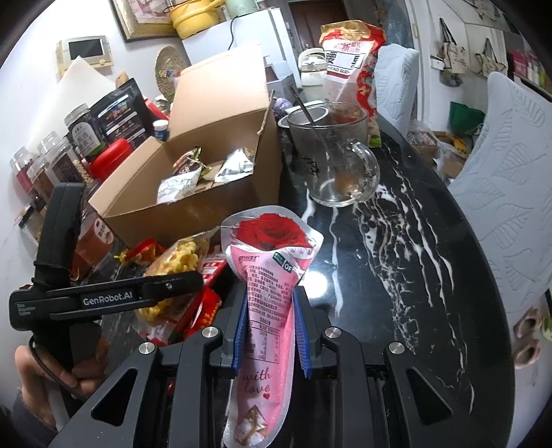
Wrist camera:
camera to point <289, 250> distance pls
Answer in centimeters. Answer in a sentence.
Point <289, 250> appears at a camera distance of 13.5 centimeters.

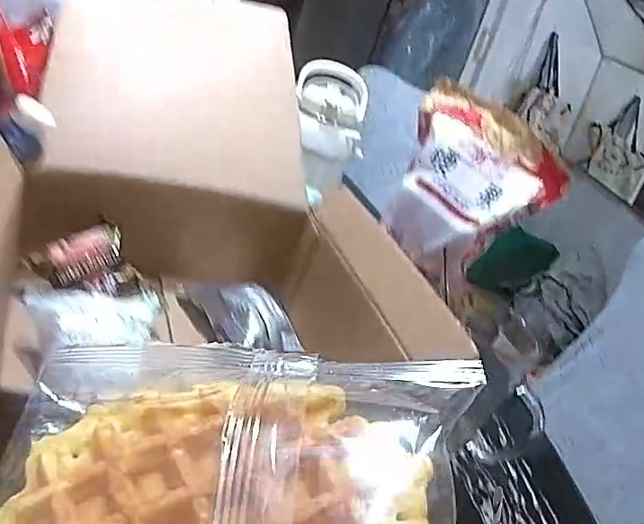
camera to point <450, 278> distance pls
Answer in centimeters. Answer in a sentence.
Point <450, 278> appears at a camera distance of 51.3 centimeters.

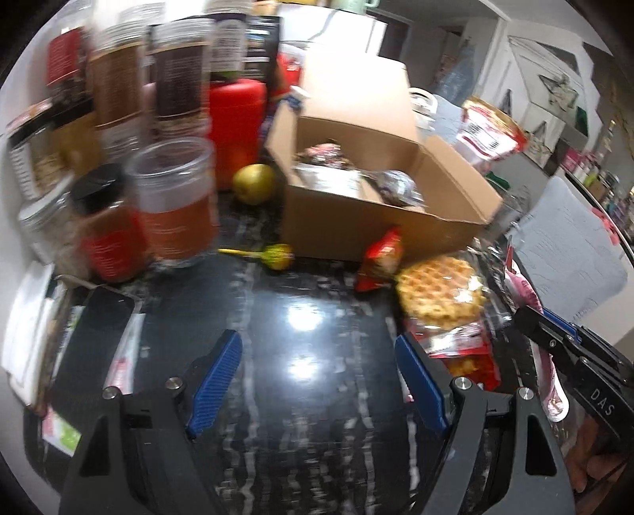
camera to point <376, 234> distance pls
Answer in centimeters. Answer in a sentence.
Point <376, 234> appears at a camera distance of 23.8 centimeters.

